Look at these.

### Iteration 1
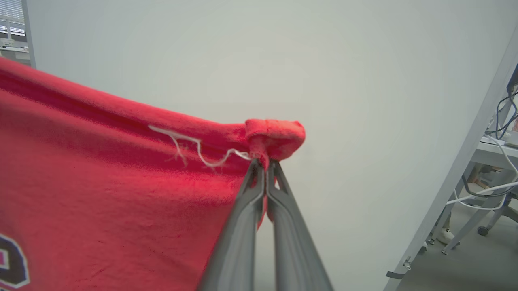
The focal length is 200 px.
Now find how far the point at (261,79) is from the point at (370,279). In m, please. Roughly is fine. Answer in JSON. {"result_m": 0.61}

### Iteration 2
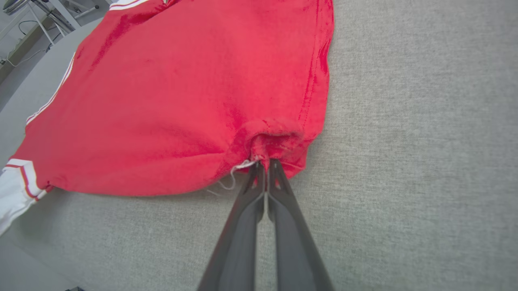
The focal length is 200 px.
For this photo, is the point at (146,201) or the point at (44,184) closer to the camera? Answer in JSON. {"result": "point at (146,201)"}
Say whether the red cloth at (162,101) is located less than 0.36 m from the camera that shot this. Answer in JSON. {"result": true}
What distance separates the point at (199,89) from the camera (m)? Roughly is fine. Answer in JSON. {"result_m": 0.20}
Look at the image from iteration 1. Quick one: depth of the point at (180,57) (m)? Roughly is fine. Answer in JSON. {"result_m": 0.48}

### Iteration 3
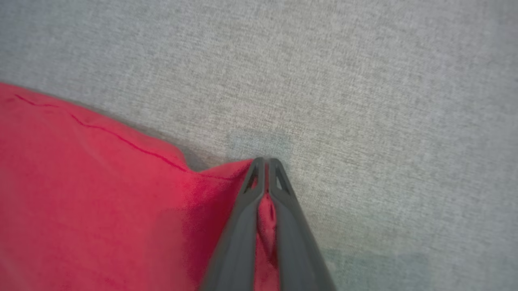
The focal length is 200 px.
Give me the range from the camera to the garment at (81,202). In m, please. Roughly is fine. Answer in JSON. {"result_m": 0.10}
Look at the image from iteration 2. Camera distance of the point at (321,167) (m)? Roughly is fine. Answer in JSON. {"result_m": 0.14}
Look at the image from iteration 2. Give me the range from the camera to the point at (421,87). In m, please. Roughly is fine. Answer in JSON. {"result_m": 0.14}
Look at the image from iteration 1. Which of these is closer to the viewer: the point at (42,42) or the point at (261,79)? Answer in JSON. {"result": "point at (261,79)"}
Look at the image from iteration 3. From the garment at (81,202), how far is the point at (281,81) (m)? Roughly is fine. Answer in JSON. {"result_m": 0.12}
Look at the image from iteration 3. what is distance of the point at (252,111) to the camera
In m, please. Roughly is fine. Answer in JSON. {"result_m": 0.10}
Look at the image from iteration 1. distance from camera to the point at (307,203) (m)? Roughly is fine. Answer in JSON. {"result_m": 0.51}
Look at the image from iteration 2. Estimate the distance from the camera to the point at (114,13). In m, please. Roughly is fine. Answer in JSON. {"result_m": 0.32}
